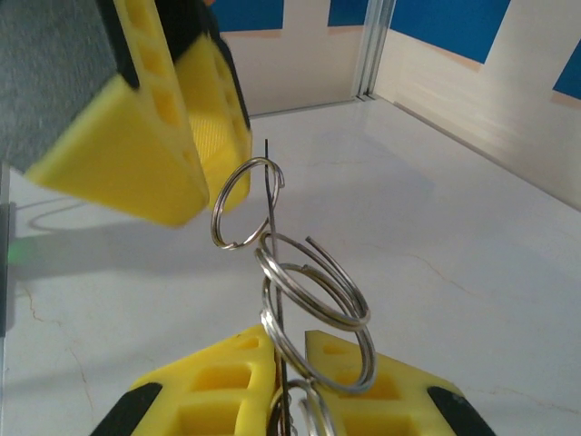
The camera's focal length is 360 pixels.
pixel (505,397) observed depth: 0.30 meters
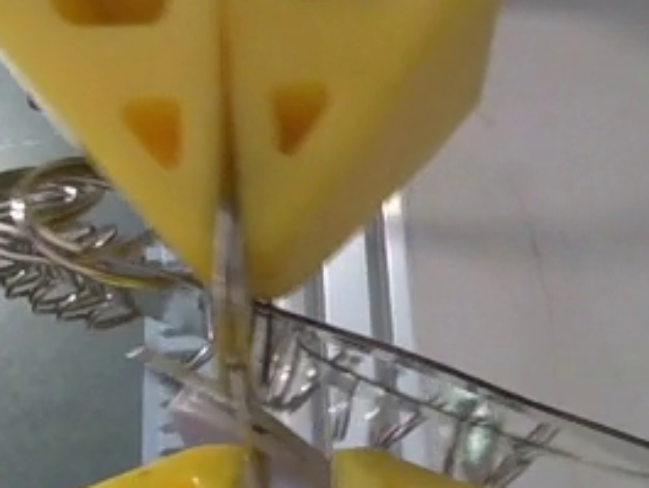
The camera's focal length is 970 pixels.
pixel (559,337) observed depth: 0.40 meters
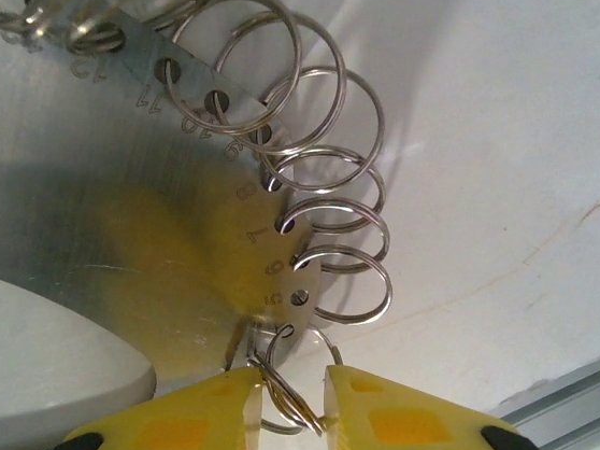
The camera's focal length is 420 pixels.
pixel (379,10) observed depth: 0.08 meters
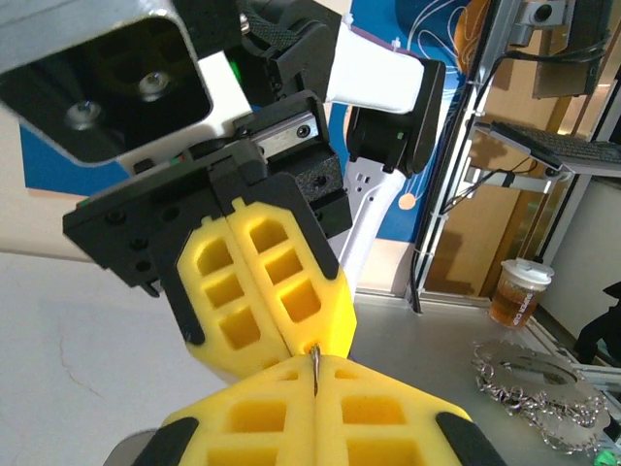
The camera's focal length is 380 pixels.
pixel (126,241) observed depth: 0.13 meters
